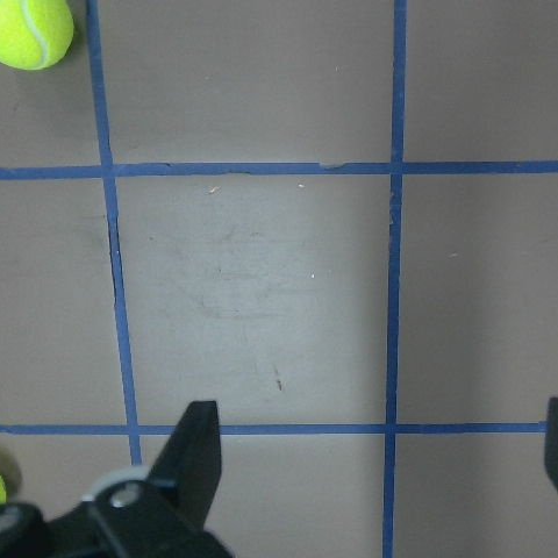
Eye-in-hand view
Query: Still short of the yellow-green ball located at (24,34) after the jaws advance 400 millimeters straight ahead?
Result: No
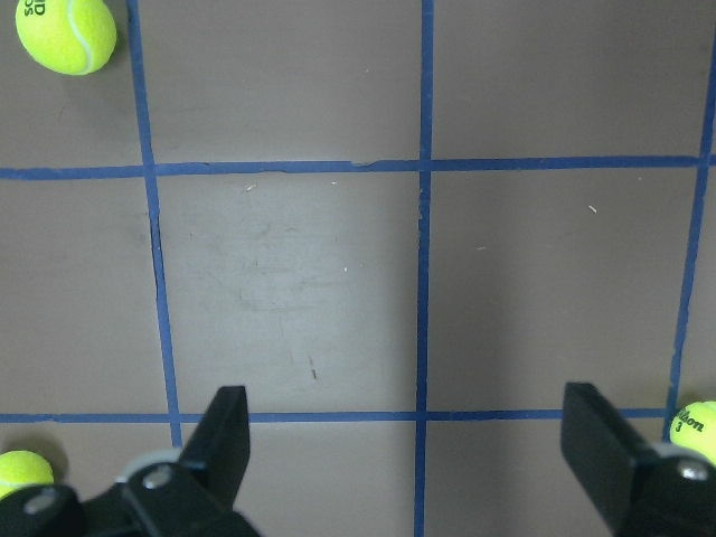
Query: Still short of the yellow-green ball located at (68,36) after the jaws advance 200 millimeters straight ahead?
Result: Yes
